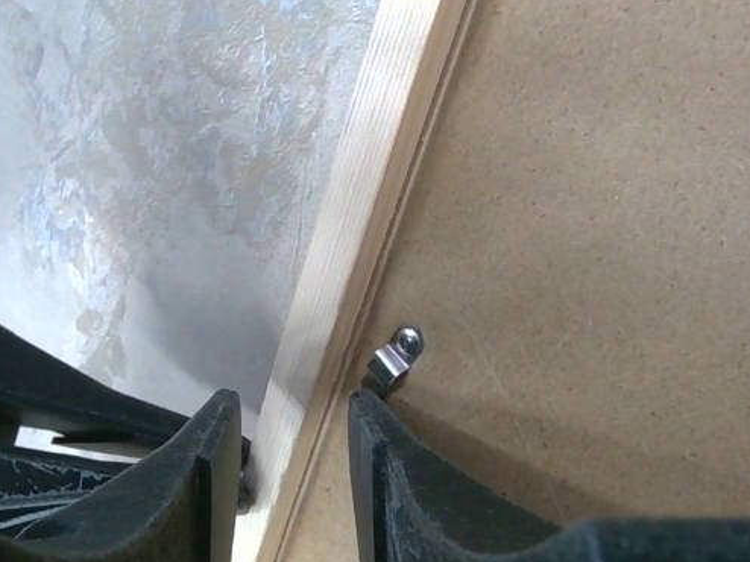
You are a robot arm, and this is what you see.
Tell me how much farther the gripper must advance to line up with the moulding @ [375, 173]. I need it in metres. Approximately 0.023 m.
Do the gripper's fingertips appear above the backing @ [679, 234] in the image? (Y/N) N.
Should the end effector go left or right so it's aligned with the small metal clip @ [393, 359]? For the small metal clip @ [393, 359], it's right.
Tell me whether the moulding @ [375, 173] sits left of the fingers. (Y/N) N
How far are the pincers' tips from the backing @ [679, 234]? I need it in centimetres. The backing @ [679, 234] is 8.3 cm away.
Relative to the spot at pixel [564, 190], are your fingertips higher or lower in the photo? In the photo, the fingertips appear lower than the spot at pixel [564, 190].
